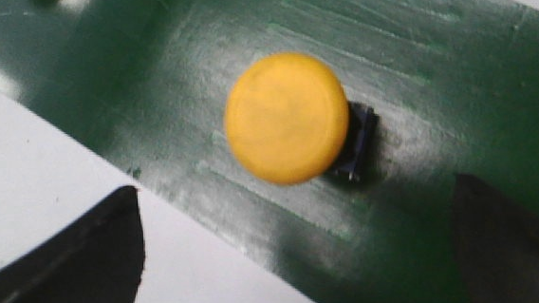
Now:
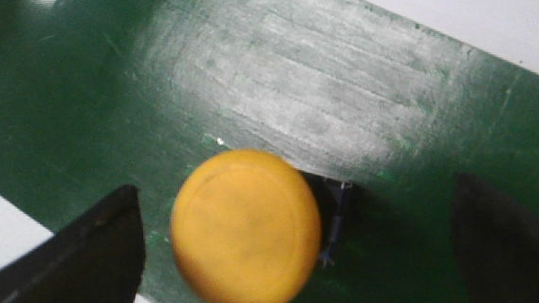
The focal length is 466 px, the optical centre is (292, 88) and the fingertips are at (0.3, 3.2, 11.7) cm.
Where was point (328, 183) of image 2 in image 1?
[354, 105]
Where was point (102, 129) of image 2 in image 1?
[152, 73]
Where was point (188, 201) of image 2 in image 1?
[239, 93]
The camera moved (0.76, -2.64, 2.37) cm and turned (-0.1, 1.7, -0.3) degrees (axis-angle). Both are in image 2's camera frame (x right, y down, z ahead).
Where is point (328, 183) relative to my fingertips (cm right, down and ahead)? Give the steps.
Match in image 1: (354, 105)
Lens distortion: small
Without the rotation = (354, 105) rotated by (0.1, -1.7, 0.3) degrees = (340, 104)
Disparity in y = 104 - 183 = -79 px
Pixels from centre = 104 - 88 = 16 px
Depth = (focal length * move down - pixels from centre * move ahead) / disparity = (466 * (-2.64) - 16 * 2.37) / (-79) = (-1230.24 - 37.92) / (-79) = -1268.16 / (-79) = 16.1 cm
Right of the camera = (x - centre x) * depth / focal length = (328 - 292) * 16.1 / 466 = 1.2 cm
Down from the camera = (y - centre y) * depth / focal length = (183 - 88) * 16.1 / 466 = 3.3 cm
Offset = (right, down, depth) - fingertips = (1.2, 3.3, 16.1) - (0.3, 3.2, 11.7) = (0.9, 0.1, 4.4) cm
If I closed now, would that point be between the fingertips? no
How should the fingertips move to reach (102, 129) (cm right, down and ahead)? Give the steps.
Match in image 1: (152, 73)
Lens distortion: small
Without the rotation = (152, 73) rotated by (0.1, -1.7, 0.3) degrees = (137, 71)
Disparity in y = 71 - 129 = -58 px
Pixels from centre = 71 - 88 = -17 px
Depth = (focal length * move down - pixels from centre * move ahead) / disparity = (466 * (-2.64) - (-17) * 2.37) / (-58) = (-1230.24 - (-40.29)) / (-58) = -1189.95 / (-58) = 20.5 cm
Right of the camera = (x - centre x) * depth / focal length = (102 - 292) * 20.5 / 466 = -8.4 cm
Down from the camera = (y - centre y) * depth / focal length = (129 - 88) * 20.5 / 466 = 1.8 cm
Offset = (right, down, depth) - fingertips = (-8.4, 1.8, 20.5) - (0.3, 3.2, 11.7) = (-8.7, -1.4, 8.8) cm
If I closed now, would that point be between the fingertips? no
